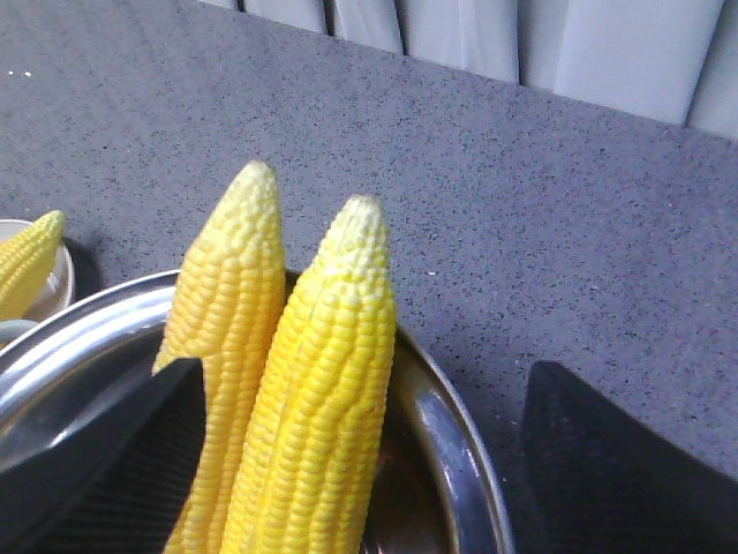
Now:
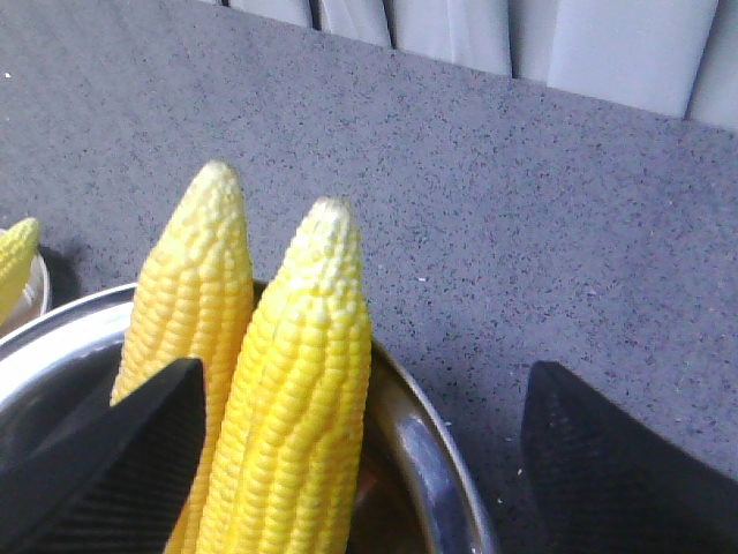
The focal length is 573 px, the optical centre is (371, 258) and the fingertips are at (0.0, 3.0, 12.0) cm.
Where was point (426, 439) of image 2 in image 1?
[444, 413]
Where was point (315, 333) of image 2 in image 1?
[347, 315]
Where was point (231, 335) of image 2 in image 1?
[266, 317]
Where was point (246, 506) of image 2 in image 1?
[279, 470]
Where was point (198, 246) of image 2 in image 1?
[240, 236]
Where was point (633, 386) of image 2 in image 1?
[632, 374]
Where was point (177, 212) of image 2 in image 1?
[220, 206]
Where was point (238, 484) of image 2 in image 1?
[272, 450]
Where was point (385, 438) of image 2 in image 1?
[405, 412]
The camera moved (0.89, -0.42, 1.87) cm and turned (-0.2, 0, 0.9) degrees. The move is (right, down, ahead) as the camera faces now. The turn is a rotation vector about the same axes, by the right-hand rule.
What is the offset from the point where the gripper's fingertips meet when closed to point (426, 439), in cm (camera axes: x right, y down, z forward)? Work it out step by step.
Same point in image 1: (444, 413)
Lens distortion: small
Without the rotation = (444, 413) rotated by (0.2, 0, -0.9) degrees = (446, 410)
Disparity in y = 410 - 439 = -29 px
Pixels from centre = 410 - 258 = 152 px
Depth = (focal length × move down - pixels from centre × move ahead) / disparity = (573 × (-0.42) - 152 × 1.87) / (-29) = (-240.66 - 284.24) / (-29) = -524.9 / (-29) = 18.1 cm
Right of the camera = (x - centre x) × depth / focal length = (426 - 371) × 18.1 / 573 = 1.7 cm
Down from the camera = (y - centre y) × depth / focal length = (439 - 258) × 18.1 / 573 = 5.7 cm
Offset = (right, down, depth) - fingertips = (1.7, 5.7, 18.1) - (0.0, 3.0, 12.0) = (1.7, 2.7, 6.1) cm
Between the fingers? no
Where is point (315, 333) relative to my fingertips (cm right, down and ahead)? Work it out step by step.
Same point in image 1: (347, 315)
Lens distortion: small
Without the rotation = (347, 315) rotated by (0.2, 0, -0.9) degrees = (348, 313)
Disparity in x = 348 - 315 = 33 px
Pixels from centre = 348 - 371 = -23 px
Depth = (focal length × move right - pixels from centre × move ahead) / disparity = (573 × 0.89 - (-23) × 1.87) / 33 = (509.97 - (-43.01)) / 33 = 552.98 / 33 = 16.8 cm
Right of the camera = (x - centre x) × depth / focal length = (315 - 371) × 16.8 / 573 = -1.6 cm
Down from the camera = (y - centre y) × depth / focal length = (333 - 258) × 16.8 / 573 = 2.2 cm
Offset = (right, down, depth) - fingertips = (-1.6, 2.2, 16.8) - (0.0, 3.0, 12.0) = (-1.6, -0.8, 4.8) cm
Between the fingers? no
